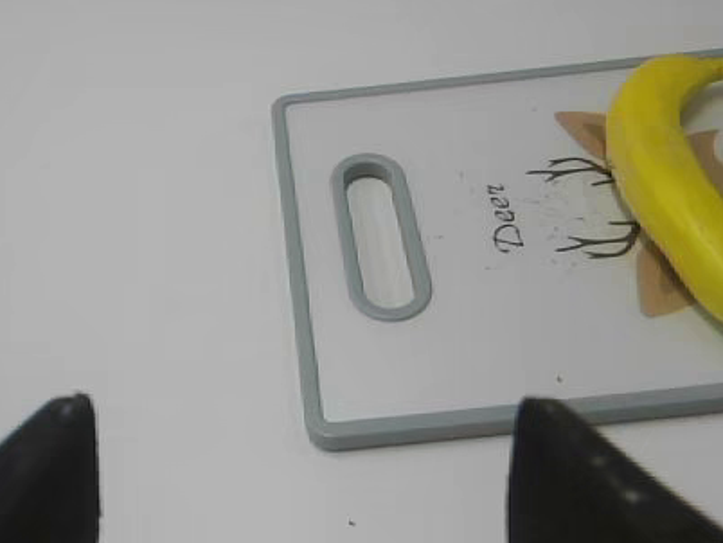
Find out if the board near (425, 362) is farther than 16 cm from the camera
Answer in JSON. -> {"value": true}
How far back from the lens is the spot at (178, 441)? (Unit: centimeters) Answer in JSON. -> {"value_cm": 38.5}
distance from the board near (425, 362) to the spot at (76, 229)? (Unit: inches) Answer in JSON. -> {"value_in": 7.9}
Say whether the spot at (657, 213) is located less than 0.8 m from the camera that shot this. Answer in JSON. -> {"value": true}
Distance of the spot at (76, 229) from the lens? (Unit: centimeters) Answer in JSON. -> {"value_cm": 46.3}
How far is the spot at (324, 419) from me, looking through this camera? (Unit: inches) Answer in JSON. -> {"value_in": 15.5}
